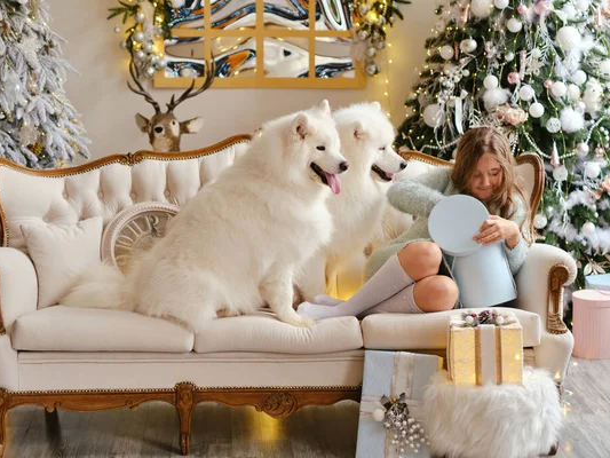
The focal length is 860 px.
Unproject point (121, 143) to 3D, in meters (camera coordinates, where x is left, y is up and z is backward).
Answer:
(1.17, 0.54, -5.49)

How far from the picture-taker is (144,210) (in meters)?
3.37

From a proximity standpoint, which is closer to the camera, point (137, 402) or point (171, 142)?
point (137, 402)

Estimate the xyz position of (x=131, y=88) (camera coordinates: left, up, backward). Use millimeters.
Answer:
(1014, 817, -5021)

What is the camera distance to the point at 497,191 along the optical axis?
3132 mm

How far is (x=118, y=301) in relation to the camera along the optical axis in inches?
116

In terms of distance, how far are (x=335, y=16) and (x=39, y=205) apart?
2714mm

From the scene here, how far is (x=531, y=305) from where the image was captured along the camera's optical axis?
2982 millimetres

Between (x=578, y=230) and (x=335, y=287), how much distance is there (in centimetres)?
169

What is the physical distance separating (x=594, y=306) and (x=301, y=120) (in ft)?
6.35

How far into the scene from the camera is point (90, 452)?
2913 millimetres

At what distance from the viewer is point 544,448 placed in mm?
2660

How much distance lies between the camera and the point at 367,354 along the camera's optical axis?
280 cm

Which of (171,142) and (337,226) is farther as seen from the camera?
(171,142)

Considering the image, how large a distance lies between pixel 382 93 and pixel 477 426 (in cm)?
329

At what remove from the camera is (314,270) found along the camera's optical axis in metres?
3.24

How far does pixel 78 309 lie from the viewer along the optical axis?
293 cm

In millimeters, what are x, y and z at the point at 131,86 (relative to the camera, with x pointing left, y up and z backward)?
(1050, 860, -5197)

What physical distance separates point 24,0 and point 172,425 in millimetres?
2490

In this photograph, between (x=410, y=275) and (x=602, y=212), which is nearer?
(x=410, y=275)

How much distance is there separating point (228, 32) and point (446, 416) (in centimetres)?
342
